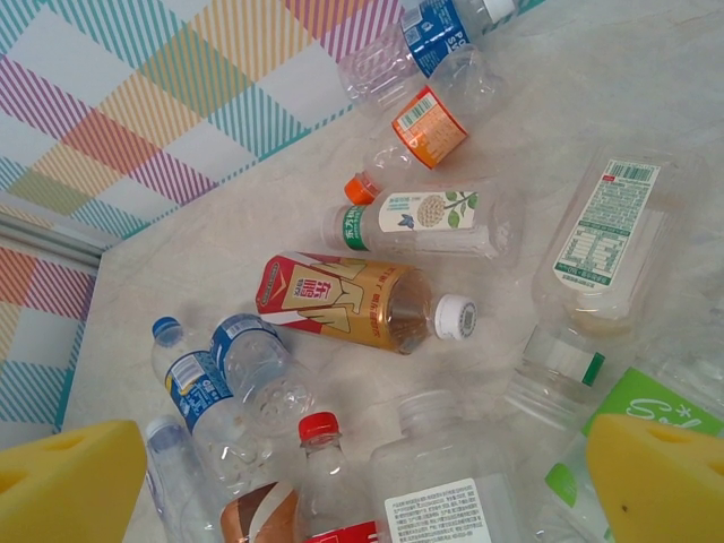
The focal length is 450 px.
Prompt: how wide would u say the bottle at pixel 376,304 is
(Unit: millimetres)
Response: About 61 millimetres.

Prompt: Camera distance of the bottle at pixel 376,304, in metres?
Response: About 0.305 metres.

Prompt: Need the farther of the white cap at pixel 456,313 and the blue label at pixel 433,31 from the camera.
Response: The blue label.

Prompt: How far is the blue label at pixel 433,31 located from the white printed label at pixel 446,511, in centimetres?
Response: About 36.1 centimetres.

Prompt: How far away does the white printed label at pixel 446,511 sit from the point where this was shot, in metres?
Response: About 0.245 metres.

